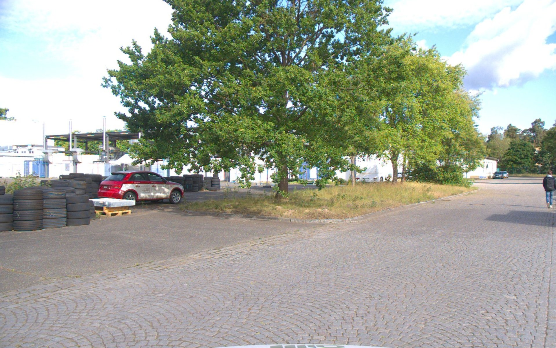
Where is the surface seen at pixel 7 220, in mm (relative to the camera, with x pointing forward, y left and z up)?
(11865, 6987, -1191)

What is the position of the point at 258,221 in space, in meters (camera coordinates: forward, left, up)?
(14.80, 0.75, -1.52)

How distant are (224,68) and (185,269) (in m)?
11.1

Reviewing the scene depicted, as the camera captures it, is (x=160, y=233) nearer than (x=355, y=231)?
Yes

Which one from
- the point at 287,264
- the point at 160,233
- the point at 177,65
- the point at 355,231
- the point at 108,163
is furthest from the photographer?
the point at 108,163

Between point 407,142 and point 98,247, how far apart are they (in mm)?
24449

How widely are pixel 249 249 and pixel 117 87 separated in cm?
784

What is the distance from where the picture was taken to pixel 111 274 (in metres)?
7.10

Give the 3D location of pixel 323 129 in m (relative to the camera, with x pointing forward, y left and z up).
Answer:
(17.84, -1.58, 1.51)

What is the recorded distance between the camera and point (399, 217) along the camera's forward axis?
16.9 m

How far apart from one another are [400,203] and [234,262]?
46.9ft

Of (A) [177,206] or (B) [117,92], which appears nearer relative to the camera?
(B) [117,92]

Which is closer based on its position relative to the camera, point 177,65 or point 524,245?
point 524,245

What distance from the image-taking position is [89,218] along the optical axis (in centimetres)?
1328

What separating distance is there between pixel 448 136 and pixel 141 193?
1032 inches

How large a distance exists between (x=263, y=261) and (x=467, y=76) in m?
28.9

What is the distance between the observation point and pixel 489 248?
9.48 metres

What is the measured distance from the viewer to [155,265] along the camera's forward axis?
25.6ft

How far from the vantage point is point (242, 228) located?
41.6 feet

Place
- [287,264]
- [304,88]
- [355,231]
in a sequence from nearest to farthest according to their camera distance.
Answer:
[287,264]
[355,231]
[304,88]

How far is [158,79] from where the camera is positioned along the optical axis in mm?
14935

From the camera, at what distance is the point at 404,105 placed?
100 ft

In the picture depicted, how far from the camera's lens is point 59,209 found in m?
12.6
